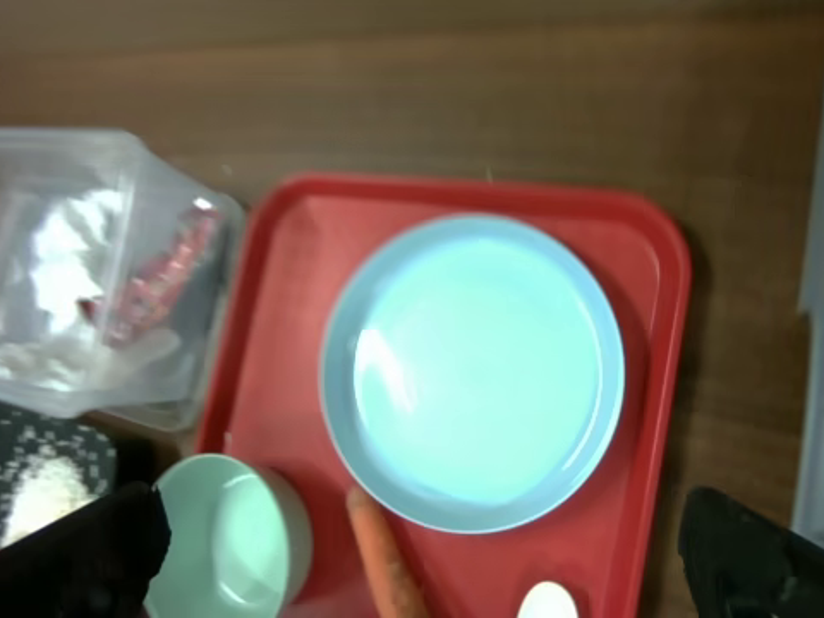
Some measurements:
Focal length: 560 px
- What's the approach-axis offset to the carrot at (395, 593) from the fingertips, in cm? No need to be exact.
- 15 centimetres
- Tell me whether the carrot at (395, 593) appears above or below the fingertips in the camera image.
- below
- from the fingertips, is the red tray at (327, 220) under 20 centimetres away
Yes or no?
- no
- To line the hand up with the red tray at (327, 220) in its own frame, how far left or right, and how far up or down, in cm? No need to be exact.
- left 7 centimetres / down 4 centimetres
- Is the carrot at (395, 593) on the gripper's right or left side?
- left
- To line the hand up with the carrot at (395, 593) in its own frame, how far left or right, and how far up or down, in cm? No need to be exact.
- left 1 centimetre / down 21 centimetres
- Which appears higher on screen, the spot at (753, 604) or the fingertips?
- the fingertips
